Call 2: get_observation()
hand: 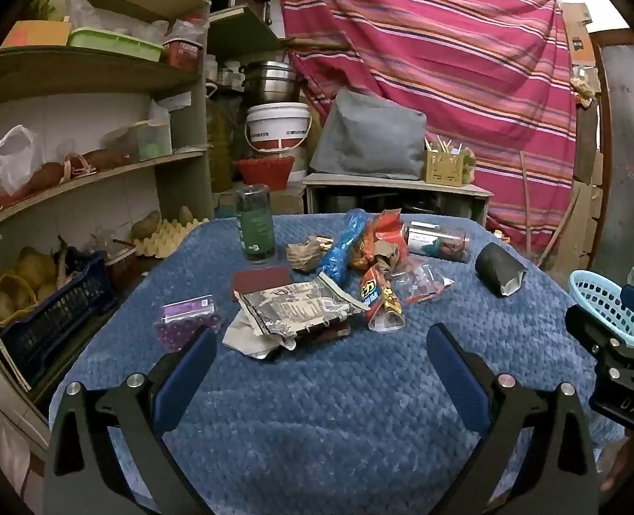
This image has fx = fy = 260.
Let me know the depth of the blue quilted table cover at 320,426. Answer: 16.7 centimeters
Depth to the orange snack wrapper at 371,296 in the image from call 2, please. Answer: 30.0 centimeters
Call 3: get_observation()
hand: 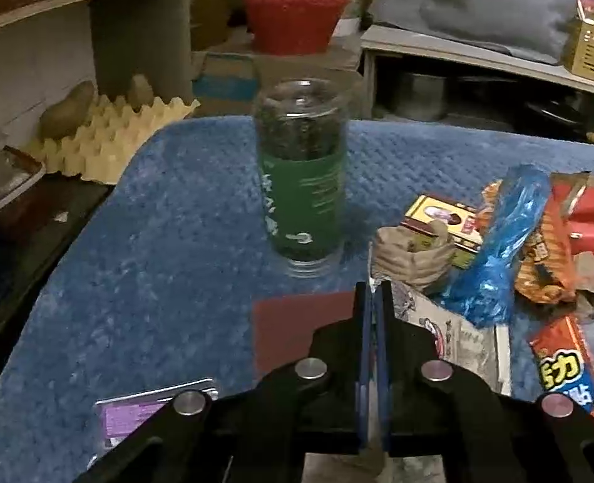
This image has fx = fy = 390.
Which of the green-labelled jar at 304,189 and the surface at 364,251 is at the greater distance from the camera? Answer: The surface at 364,251
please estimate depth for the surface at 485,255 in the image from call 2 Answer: 32.7 centimeters
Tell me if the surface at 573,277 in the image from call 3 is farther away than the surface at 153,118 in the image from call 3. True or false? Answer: False
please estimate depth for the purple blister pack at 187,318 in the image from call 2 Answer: 27.5 centimeters
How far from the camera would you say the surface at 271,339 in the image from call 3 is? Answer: 22.7 centimeters
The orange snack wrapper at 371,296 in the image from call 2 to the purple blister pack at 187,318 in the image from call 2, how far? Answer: 22.4 centimeters
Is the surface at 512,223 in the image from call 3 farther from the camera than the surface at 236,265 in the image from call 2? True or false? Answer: False
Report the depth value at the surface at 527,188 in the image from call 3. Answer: 21.5 centimeters
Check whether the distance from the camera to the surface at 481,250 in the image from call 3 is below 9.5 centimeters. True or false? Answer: False
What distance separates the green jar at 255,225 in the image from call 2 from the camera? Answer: 37.9 centimeters
